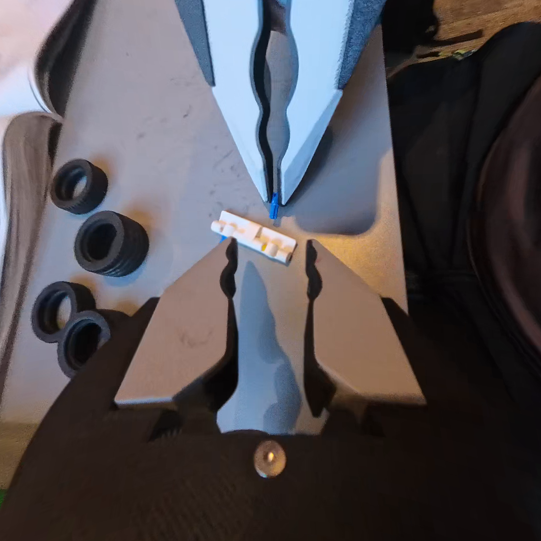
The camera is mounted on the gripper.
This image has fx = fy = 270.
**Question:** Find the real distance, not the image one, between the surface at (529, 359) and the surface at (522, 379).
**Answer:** 0.6 inches

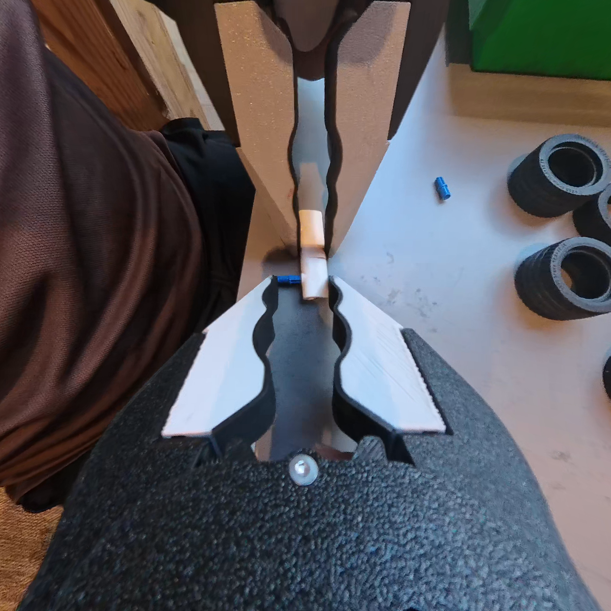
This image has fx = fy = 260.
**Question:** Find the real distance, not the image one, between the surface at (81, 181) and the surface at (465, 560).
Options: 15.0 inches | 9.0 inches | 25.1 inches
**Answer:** 9.0 inches

